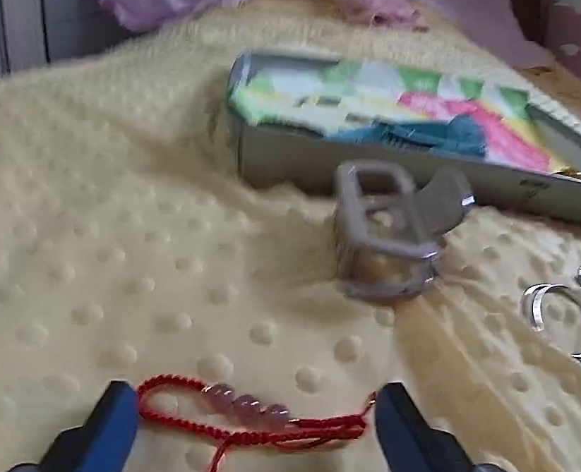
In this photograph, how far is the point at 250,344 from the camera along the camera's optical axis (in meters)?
0.140

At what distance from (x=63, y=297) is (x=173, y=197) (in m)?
0.085

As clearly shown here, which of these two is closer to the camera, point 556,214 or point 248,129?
point 248,129

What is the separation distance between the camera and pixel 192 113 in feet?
1.009

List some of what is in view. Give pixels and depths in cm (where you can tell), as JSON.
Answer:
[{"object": "red bracelet", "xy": [264, 419]}, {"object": "blanket", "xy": [52, 246], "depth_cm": 15.9}]

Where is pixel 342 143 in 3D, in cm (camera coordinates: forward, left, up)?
(22.3, -2.7, 4.8)

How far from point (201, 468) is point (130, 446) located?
22 millimetres

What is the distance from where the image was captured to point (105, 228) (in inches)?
6.95

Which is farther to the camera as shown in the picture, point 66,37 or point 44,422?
point 66,37

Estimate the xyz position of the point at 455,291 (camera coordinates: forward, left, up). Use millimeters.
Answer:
(178, -72, -23)

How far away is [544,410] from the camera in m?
0.136

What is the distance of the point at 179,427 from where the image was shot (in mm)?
113

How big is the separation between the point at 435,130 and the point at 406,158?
68 millimetres

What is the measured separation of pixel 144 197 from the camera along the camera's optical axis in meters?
0.206

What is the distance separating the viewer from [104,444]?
81 mm

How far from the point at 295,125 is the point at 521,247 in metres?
0.176

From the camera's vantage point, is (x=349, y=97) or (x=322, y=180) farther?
(x=349, y=97)

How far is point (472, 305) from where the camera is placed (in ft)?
0.571
